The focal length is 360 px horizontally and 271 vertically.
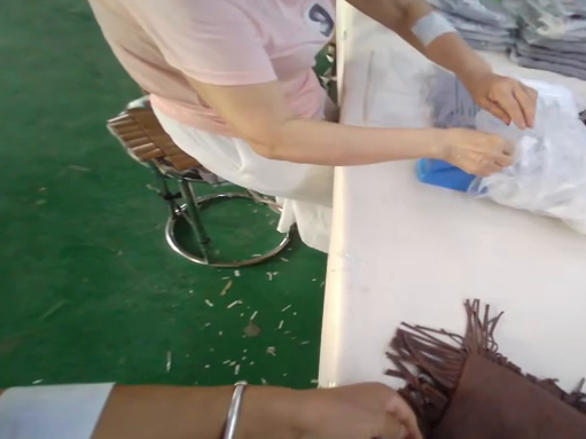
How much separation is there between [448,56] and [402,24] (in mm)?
118

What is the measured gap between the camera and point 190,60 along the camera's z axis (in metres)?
0.427

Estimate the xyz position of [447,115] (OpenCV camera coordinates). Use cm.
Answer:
(29.9, -28.0, 66.4)

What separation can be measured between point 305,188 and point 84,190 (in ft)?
3.190

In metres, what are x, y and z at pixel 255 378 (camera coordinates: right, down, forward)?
(-0.092, 0.587, 1.078)

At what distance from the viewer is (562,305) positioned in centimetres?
42.7

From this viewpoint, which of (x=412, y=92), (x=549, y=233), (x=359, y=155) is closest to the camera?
(x=359, y=155)

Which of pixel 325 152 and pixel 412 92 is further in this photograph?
pixel 412 92

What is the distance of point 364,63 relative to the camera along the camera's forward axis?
790 mm

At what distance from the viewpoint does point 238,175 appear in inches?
29.60

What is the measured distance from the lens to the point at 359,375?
38.2 cm

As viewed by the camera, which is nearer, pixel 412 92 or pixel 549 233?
pixel 549 233

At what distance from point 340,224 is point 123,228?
1.046 m

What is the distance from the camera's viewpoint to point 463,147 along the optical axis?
0.424m

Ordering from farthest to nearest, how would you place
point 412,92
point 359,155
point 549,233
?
1. point 412,92
2. point 549,233
3. point 359,155

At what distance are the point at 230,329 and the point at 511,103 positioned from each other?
1.086 metres

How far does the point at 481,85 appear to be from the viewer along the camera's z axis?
461 mm

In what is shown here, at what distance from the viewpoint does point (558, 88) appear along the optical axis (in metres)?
0.763

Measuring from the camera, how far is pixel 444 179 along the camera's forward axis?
22.08 inches

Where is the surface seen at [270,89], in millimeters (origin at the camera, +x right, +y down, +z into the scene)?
(-20, -196, 439)

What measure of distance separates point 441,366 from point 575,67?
3.944 feet

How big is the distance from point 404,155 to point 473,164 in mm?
94
